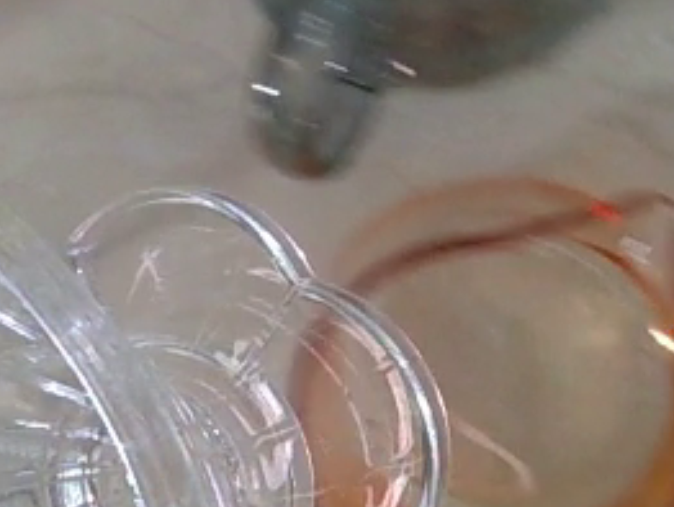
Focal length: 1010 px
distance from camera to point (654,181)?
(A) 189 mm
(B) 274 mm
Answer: B
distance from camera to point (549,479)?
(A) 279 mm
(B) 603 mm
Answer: A
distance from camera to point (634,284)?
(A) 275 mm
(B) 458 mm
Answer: A
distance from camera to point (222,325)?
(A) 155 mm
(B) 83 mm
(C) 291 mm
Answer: C
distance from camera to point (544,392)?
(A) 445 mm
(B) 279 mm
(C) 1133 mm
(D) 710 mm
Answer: B
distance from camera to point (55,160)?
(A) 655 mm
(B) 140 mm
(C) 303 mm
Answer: C
